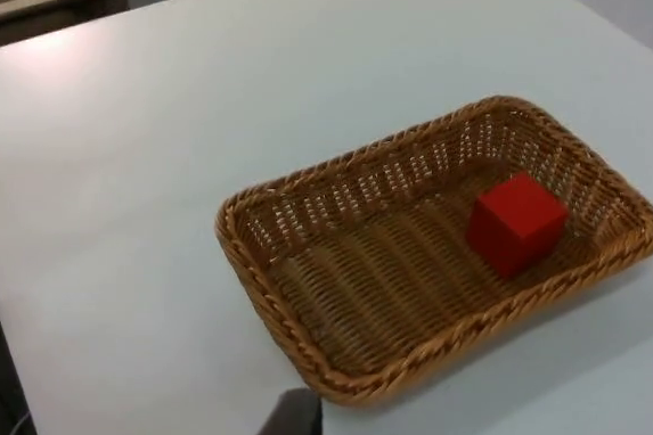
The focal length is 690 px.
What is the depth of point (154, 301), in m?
0.53
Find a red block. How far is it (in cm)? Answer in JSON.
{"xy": [516, 220], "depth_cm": 50.0}
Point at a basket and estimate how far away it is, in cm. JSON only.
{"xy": [361, 277], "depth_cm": 53.2}
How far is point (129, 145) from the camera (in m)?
0.64
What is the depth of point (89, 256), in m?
0.56
